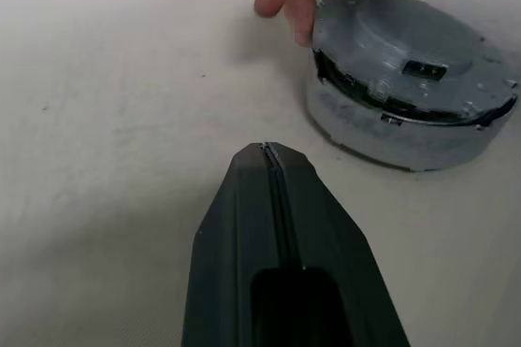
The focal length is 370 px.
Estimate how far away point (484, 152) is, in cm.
16.8
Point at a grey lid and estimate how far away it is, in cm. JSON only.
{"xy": [397, 52], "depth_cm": 14.5}
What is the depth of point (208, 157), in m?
0.167
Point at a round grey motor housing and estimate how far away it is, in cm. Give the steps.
Pixel: (401, 133)
Endpoints: (314, 73), (517, 92)
Size in pixels = sqrt((517 - 314)^2 + (92 - 73)^2) = 204 px
Physical size: about 8.0 cm
Depth = focal length * physical size / size in pixels = 370 * 8.0 / 204 = 14.5 cm
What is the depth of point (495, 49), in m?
0.161
